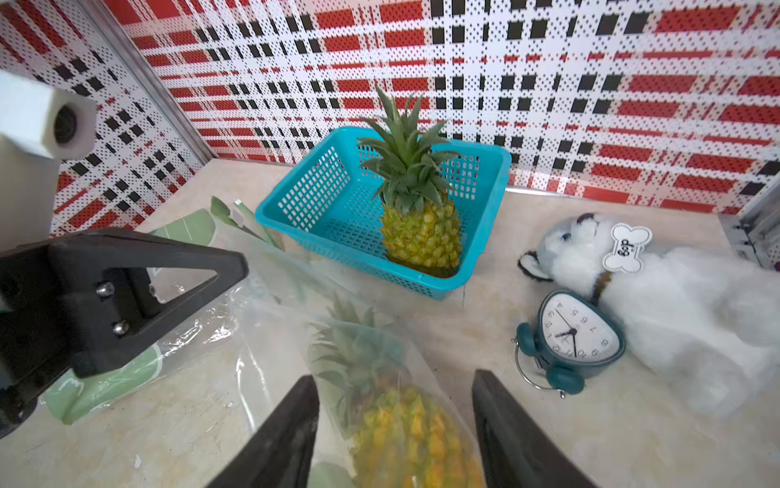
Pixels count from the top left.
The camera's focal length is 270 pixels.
1. If the plush dog were removed, would the number of items to the right of the gripper, from the camera's view, go down?
yes
2. Which way should the camera turn, right or left, for the teal clock to still be visible after whatever is at the centre of the current view has left the frame?
right
3. Because of the teal clock, which side of the frame is the risky lane, right or left?
right
4. From the camera's view, if a tape measure were pulled out from the plush dog to reach the gripper, which way would it extend, right or left?
left
